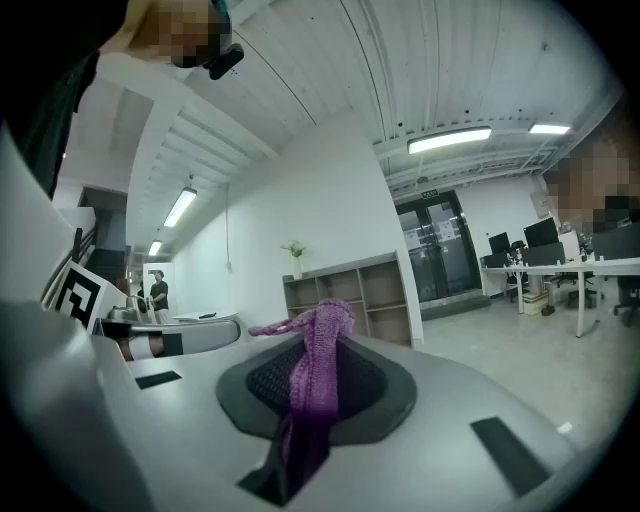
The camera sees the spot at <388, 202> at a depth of 3.2 feet.
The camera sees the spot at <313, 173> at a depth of 4.2 feet.
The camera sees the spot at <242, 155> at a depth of 5.1 feet.
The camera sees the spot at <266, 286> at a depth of 4.7 feet.
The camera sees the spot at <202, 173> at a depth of 5.2 feet.
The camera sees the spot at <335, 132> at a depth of 4.0 feet.
